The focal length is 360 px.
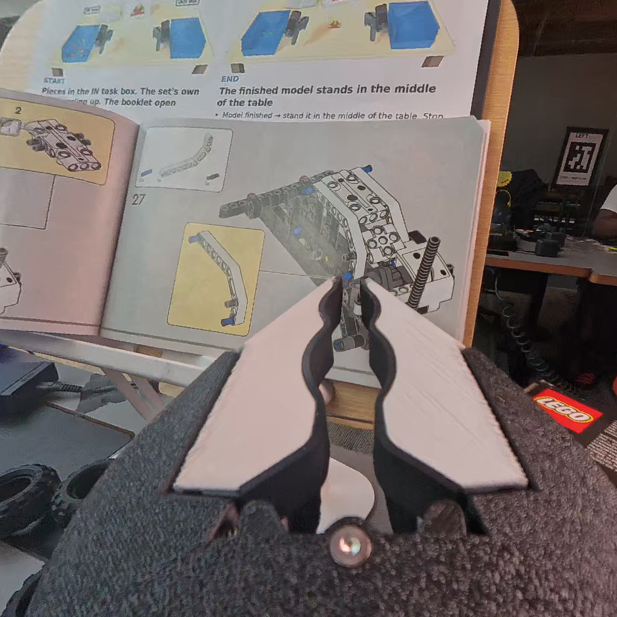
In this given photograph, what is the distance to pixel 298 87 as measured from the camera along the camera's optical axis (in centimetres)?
19.3

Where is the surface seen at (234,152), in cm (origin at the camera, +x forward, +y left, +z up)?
(19.8, 3.7, 8.2)

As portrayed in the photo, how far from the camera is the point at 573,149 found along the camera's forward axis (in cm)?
177.6

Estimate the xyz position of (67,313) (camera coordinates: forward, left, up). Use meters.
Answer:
(0.207, 0.124, -0.003)

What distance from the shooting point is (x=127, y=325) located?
0.21 metres

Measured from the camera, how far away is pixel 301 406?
3.12 inches

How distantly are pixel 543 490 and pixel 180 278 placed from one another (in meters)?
0.18

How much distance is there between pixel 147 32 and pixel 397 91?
165 mm

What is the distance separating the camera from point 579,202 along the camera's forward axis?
185.7 centimetres

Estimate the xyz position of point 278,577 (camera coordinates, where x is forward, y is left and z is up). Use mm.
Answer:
(48, 4, -37)

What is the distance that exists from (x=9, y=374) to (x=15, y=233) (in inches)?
13.20

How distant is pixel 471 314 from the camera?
15.4cm

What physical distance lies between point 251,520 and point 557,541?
0.05 meters

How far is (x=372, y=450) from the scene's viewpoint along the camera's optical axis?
37.5 centimetres

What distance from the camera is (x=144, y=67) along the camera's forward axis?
23.3cm

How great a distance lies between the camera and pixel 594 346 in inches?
59.70
